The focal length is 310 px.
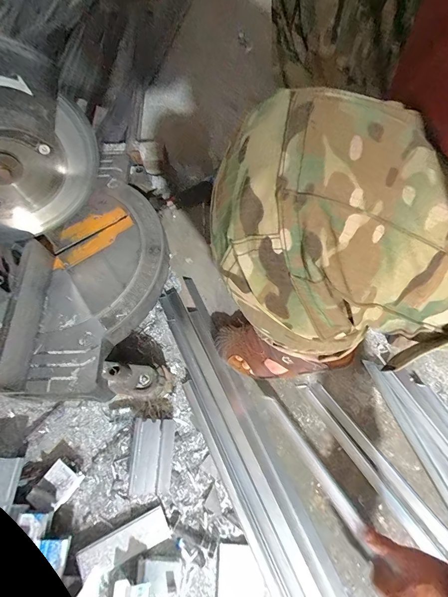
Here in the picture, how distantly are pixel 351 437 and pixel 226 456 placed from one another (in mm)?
220

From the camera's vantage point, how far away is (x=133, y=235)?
22.46 inches

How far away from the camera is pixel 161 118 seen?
89.8 cm

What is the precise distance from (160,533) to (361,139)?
57.0 cm

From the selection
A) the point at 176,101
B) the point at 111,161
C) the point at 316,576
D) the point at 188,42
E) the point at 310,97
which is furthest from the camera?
the point at 188,42

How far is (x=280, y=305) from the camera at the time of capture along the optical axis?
19.1 centimetres

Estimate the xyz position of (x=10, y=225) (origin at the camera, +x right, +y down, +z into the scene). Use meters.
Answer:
(-0.316, -0.107, 0.459)

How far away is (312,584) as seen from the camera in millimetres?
455

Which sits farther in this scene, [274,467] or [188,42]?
[188,42]

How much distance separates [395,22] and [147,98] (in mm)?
772

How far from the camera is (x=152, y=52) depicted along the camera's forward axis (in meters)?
1.004

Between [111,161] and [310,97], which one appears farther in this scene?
[111,161]

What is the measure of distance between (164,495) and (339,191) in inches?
20.94

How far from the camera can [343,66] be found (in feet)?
1.201

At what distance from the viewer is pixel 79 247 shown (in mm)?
559

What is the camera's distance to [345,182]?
0.147 metres

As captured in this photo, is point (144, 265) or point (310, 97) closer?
point (310, 97)

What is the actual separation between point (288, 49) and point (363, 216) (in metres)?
0.390

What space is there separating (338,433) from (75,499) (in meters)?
0.459

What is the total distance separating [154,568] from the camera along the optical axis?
45.5 cm

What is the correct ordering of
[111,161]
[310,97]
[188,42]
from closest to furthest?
[310,97], [111,161], [188,42]

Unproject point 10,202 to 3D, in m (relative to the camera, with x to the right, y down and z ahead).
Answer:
(-0.294, -0.132, 0.428)

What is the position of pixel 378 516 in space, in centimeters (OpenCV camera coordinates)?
(24.7, 34.9, 49.6)
